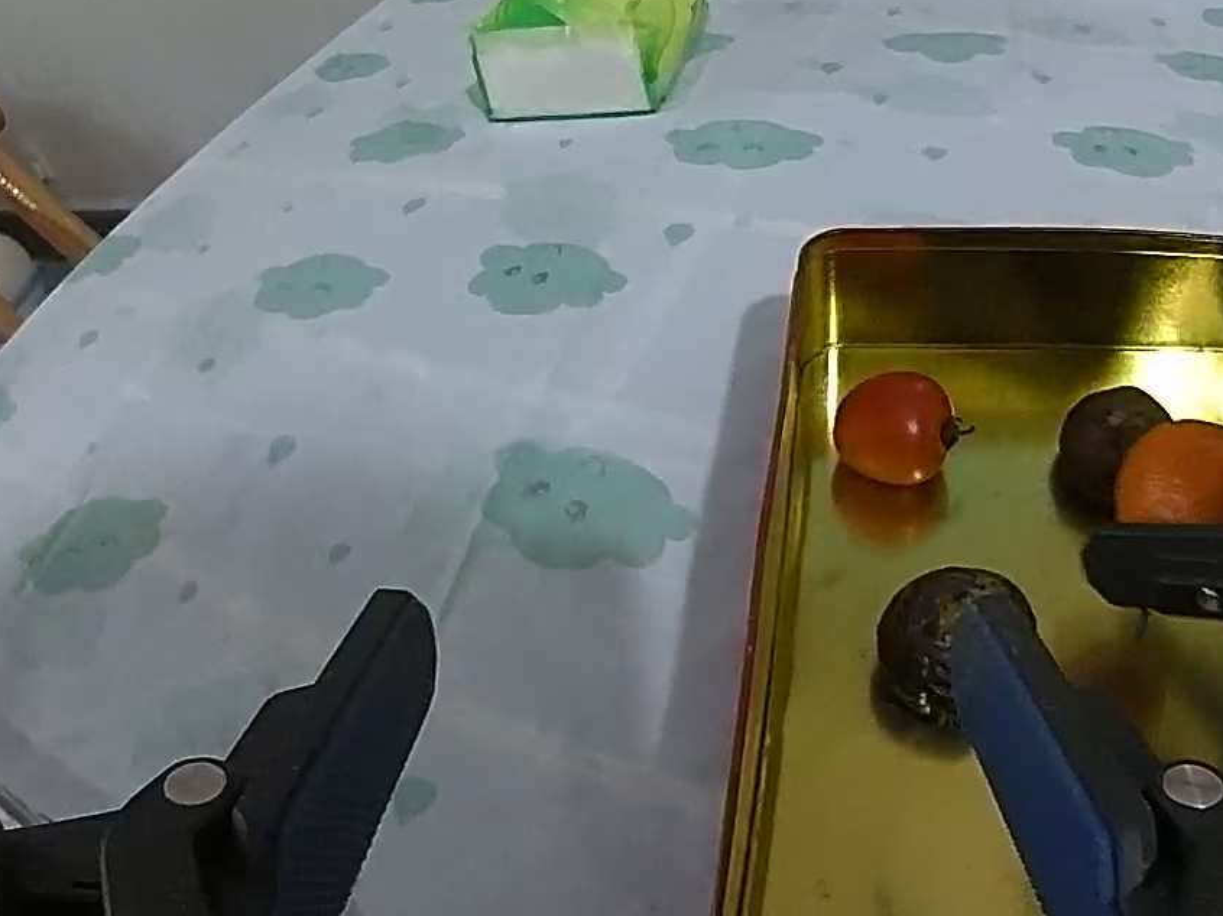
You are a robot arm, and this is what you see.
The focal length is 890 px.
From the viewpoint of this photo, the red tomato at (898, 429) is 0.232 metres away.
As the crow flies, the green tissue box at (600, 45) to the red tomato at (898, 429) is 0.268 metres.
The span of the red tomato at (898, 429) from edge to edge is 0.032 metres.
